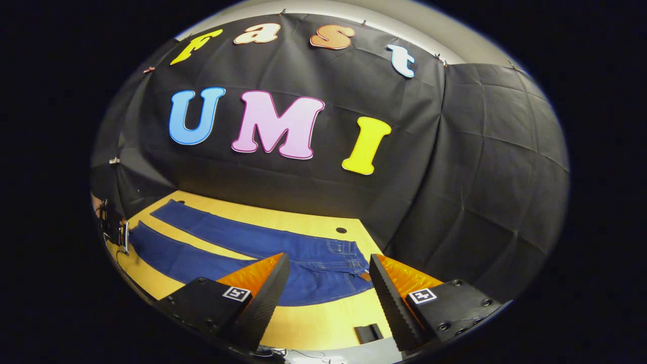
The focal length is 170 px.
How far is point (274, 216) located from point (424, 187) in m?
0.770

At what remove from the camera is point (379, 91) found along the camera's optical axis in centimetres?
55.0

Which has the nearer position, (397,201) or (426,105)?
(426,105)

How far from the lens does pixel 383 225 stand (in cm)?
88.3

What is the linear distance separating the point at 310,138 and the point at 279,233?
44.8cm

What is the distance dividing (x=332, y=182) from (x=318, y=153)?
0.168 metres

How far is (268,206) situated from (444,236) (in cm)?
87.7

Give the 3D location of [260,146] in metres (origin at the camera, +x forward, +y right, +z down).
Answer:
(0.600, -0.260, -0.179)

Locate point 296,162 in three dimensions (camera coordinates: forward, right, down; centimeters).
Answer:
(66.6, -11.8, -11.2)

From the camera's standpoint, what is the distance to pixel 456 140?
55.0cm

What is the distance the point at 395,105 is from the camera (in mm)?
588

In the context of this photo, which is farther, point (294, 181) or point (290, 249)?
point (294, 181)

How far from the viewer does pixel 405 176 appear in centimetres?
75.7

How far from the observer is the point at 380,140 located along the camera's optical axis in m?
0.669

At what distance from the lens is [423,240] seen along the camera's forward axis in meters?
0.682

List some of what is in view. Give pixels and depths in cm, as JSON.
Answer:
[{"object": "dark blue denim jeans", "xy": [262, 247], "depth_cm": 49.2}, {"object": "waist", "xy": [348, 253], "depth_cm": 55.1}]

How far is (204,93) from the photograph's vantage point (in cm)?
41.6
